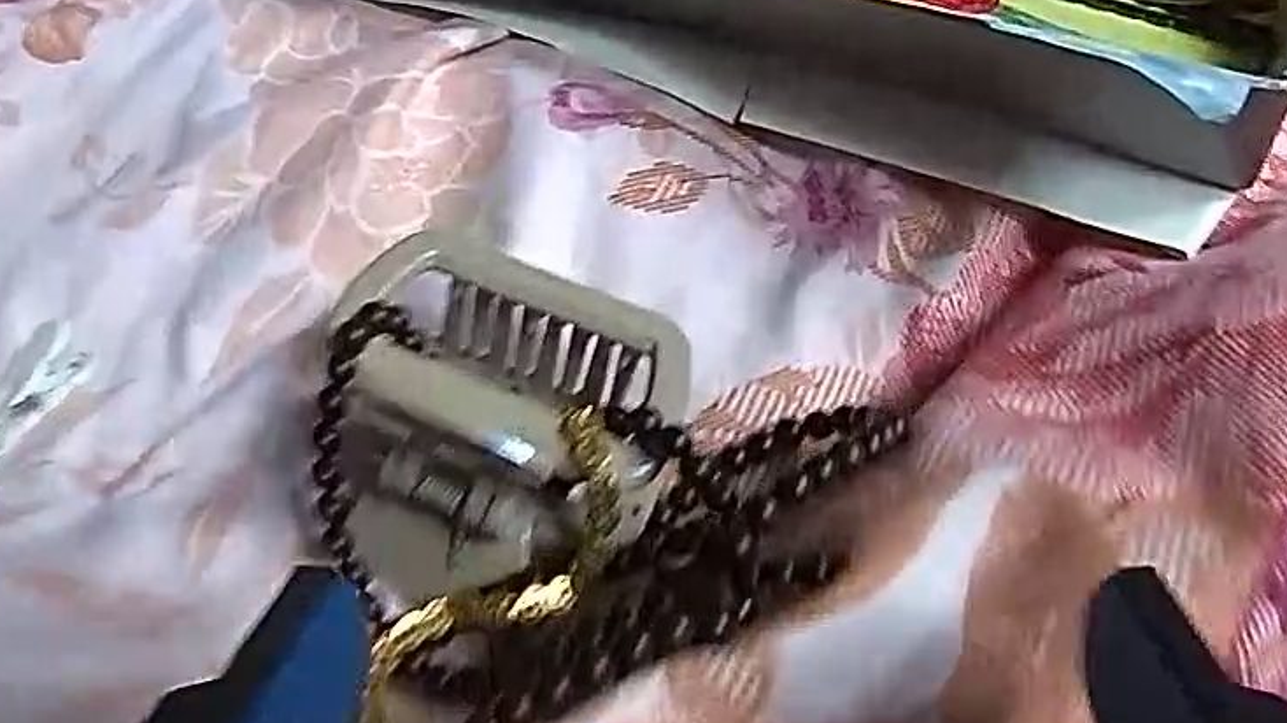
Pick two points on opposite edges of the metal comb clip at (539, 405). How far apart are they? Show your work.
Physical size: about 5.5 cm
Endpoints: (348, 422), (687, 392)
Apparent size = sqrt((687 - 348)^2 + (422 - 392)^2) = 340 px
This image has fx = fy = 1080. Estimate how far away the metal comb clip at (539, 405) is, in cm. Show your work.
Depth = focal length * physical size / apparent size = 1080 * 5.5 / 340 = 17.5 cm
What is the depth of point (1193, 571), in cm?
13.4
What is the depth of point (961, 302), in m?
0.221
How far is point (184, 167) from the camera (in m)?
0.226
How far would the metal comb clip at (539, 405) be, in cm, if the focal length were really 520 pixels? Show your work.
Depth = focal length * physical size / apparent size = 520 * 5.5 / 340 = 8.4 cm
